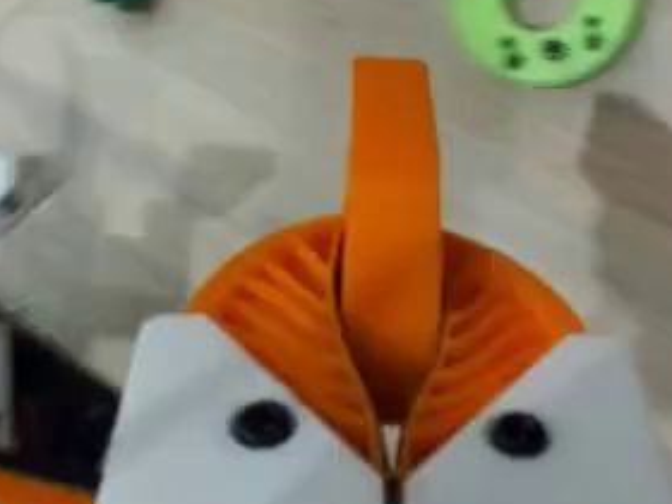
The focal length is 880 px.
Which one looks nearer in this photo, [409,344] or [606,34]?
[409,344]

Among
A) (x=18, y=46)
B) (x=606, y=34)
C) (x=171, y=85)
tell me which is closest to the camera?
(x=606, y=34)

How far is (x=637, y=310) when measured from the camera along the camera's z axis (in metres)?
0.419

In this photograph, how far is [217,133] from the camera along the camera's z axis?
0.504 m

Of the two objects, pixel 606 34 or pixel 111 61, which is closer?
pixel 606 34

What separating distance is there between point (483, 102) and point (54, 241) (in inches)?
11.38

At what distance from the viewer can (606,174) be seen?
1.369 ft

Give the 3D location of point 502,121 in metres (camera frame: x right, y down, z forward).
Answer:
(0.084, -0.066, 0.435)

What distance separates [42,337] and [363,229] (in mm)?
466

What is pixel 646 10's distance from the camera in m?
0.401

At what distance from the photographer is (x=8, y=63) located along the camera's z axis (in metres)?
0.560

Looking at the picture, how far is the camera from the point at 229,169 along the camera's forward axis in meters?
0.504

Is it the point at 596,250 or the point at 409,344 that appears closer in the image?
the point at 409,344

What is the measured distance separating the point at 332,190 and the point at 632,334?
0.172 meters

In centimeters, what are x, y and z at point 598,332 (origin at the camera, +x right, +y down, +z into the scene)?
(12.8, 3.9, 42.8)

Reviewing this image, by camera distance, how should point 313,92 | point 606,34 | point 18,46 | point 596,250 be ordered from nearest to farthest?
point 606,34, point 596,250, point 313,92, point 18,46

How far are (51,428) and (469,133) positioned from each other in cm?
32.0

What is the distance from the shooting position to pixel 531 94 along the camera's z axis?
427 mm

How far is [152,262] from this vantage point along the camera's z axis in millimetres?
533

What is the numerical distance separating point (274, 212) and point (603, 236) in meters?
0.180

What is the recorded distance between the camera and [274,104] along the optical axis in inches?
19.15

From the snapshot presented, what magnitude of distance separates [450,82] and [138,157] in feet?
0.649

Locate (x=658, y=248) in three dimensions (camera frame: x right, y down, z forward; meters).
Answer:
(0.153, -0.002, 0.411)
